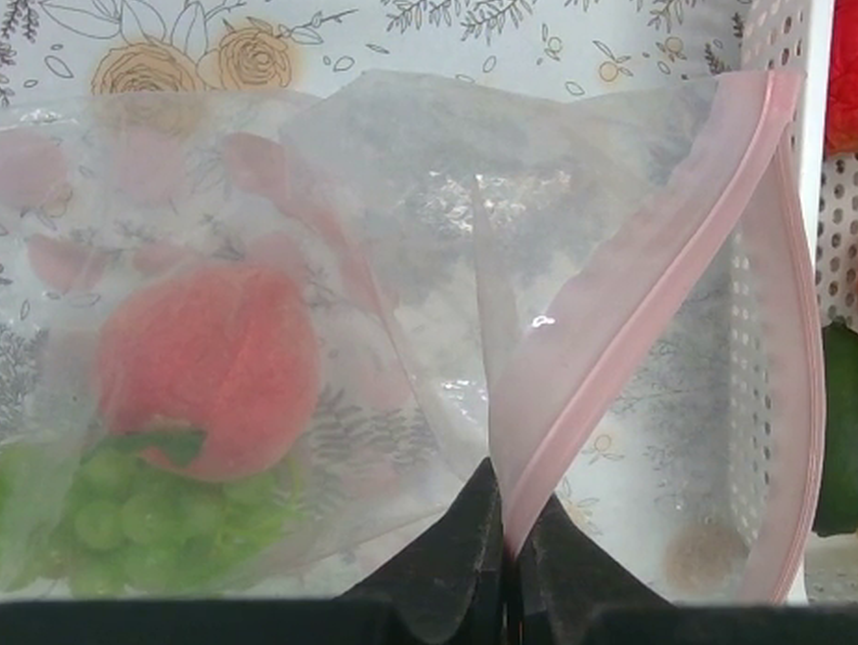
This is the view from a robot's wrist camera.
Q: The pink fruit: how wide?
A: 3.3 inches
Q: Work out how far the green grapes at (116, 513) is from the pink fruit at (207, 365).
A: 2.7 inches
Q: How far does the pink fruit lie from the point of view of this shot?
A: 10.9 inches
